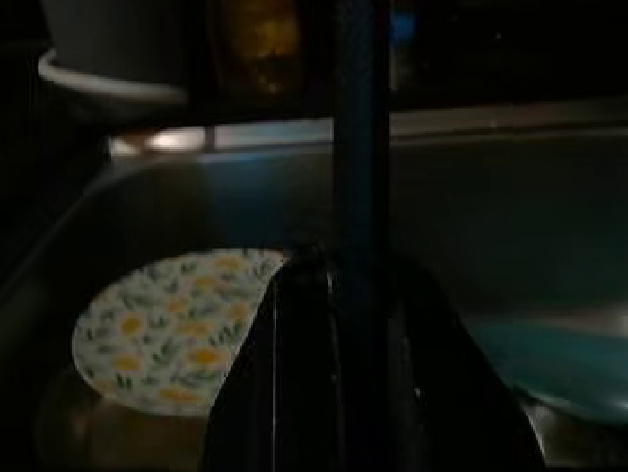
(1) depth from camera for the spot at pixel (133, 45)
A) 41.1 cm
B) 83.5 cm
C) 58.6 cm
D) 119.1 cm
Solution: C
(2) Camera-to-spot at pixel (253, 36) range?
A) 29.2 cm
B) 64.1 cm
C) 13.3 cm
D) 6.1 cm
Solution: B
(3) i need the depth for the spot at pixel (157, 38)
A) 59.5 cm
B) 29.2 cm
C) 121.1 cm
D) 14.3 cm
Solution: A
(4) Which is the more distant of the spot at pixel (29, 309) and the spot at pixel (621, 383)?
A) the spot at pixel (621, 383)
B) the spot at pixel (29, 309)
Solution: A
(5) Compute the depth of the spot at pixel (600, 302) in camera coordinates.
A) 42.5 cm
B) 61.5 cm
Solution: B
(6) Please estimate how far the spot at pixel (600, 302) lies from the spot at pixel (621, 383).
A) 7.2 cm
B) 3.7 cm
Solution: A
